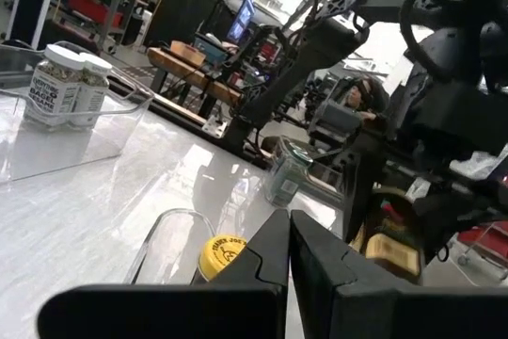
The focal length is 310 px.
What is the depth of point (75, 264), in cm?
27.4
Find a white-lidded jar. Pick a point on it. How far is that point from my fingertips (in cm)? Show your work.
Where the fingertips would meet: pixel (291, 225), depth ≈ 11.0 cm
White-lidded jar: pixel (57, 71), depth ≈ 40.1 cm
Forward = object depth − fingertip depth = 40.1 − 11.0 = 29.1 cm
Right of the fingertips ≈ -28.4 cm
Down from the fingertips ≈ -15.4 cm
Total distance = √(forward² + right² + down²) = √(29.1² + (-28.4)² + (-15.4)²) = 43.5 cm
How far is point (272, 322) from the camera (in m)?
0.034
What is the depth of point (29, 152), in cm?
37.3
